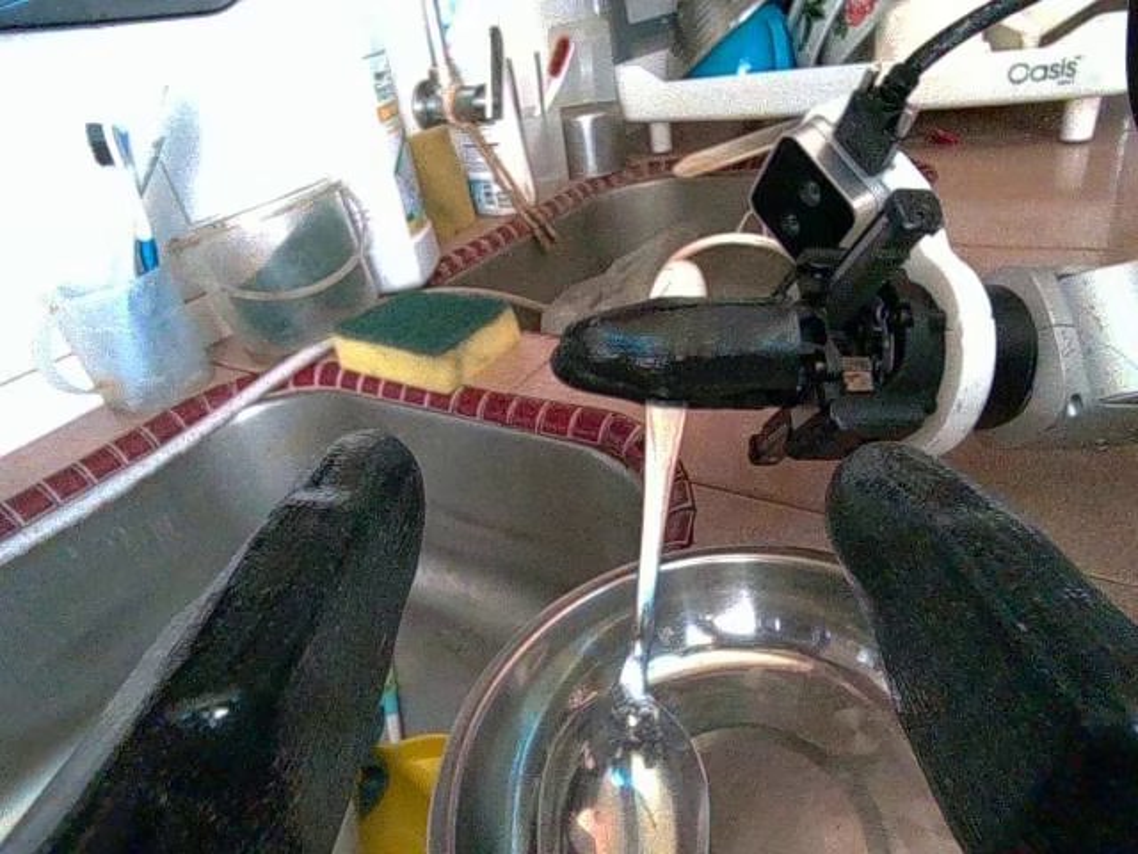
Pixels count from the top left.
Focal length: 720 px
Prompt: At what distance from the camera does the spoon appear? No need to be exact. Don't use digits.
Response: nineteen centimetres

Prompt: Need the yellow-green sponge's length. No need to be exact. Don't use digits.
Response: ten centimetres

